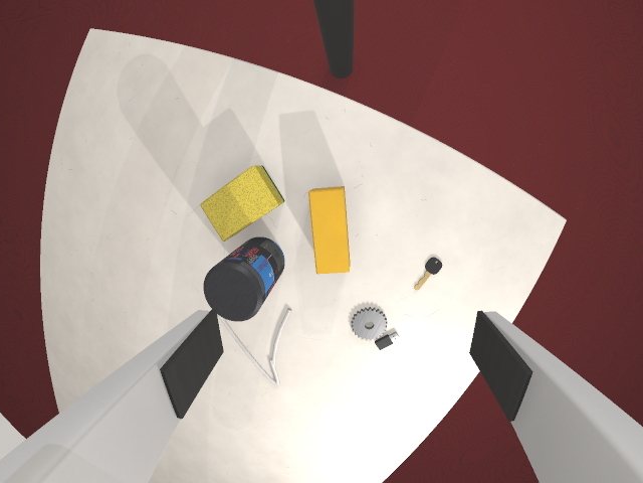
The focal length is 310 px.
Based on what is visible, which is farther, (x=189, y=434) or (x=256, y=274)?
(x=189, y=434)

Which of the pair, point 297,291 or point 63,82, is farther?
point 63,82

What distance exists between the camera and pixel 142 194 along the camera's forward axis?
1.371 ft

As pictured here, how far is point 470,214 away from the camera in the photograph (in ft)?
1.25

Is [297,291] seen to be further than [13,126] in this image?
No

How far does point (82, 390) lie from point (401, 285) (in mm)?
789

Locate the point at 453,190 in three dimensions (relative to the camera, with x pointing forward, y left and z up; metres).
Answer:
(0.377, -0.172, 0.066)

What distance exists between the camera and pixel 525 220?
37.5 centimetres

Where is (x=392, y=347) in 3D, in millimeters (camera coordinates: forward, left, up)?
(438, -105, -159)

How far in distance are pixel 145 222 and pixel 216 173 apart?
147 millimetres

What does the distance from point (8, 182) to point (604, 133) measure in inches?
136.55

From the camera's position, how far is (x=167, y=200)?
0.42 meters

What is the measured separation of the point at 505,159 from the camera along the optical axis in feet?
3.50

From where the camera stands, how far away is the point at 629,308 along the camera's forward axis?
114.7 cm

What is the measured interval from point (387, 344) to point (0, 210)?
2624 millimetres

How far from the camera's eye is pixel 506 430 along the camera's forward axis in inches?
54.92

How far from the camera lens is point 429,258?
1.316 feet
